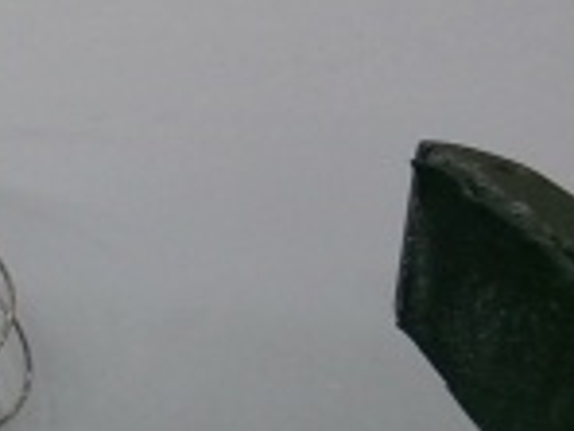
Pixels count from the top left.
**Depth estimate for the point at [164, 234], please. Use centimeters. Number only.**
18.9

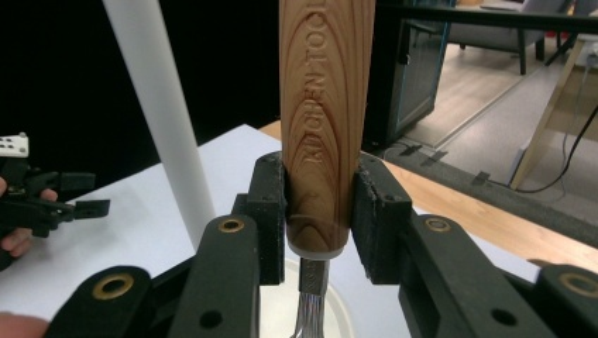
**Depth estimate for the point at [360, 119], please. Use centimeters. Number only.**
8.7

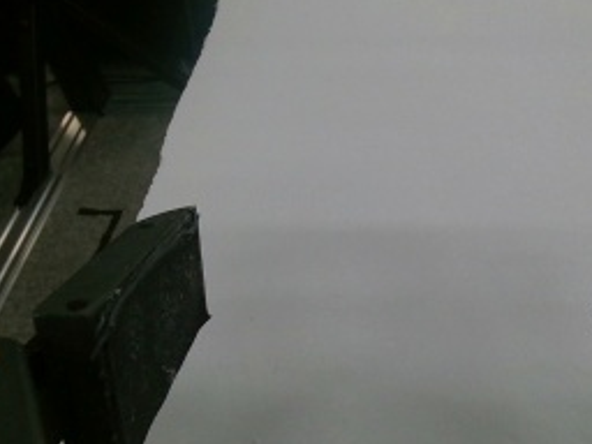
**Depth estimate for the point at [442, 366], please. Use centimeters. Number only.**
12.9

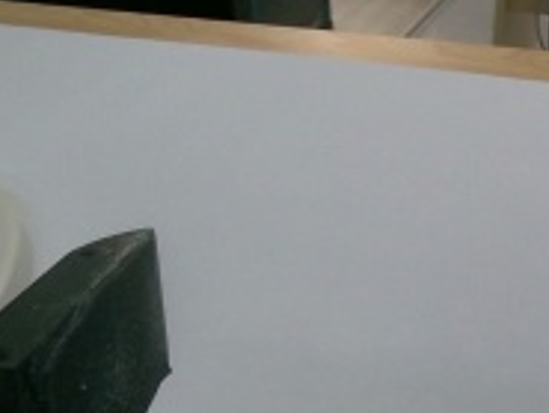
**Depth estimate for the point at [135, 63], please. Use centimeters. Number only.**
42.6

